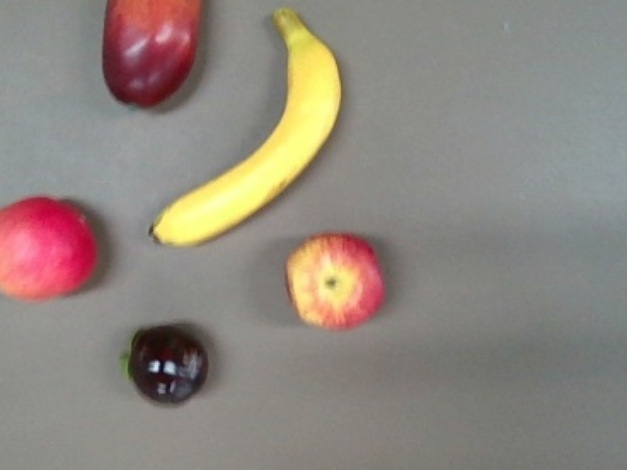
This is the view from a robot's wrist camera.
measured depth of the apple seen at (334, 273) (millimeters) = 449
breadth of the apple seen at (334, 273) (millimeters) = 65
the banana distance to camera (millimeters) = 473
